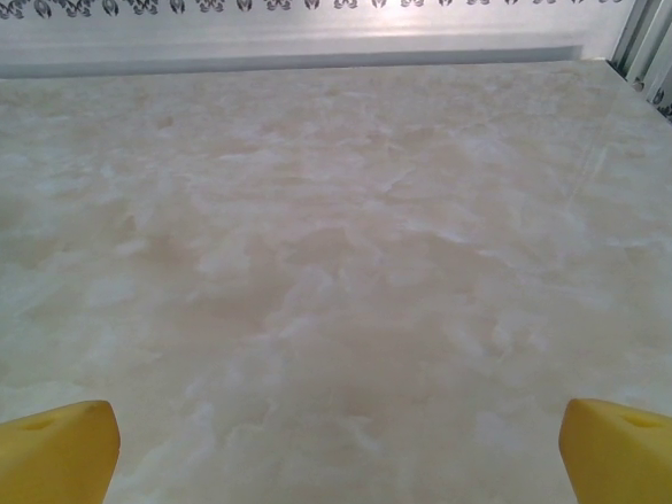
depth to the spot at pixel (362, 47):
42.3 centimetres
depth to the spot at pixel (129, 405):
18.3 centimetres
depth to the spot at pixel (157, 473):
16.4 centimetres
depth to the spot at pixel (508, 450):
16.7 centimetres
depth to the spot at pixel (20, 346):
20.3 centimetres
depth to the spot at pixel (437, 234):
24.7 centimetres
